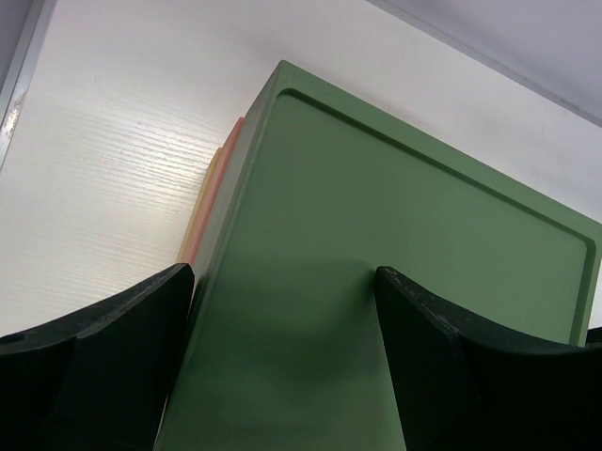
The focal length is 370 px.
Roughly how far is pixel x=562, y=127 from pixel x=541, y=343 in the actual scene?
roughly 0.583 meters

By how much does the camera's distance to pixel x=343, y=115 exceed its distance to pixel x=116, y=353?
Around 0.055 meters, I think.

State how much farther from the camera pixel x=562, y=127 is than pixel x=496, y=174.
It's 0.347 meters farther away.

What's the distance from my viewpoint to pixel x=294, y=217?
That's 0.137 meters.

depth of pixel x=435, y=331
That's 0.086 meters.

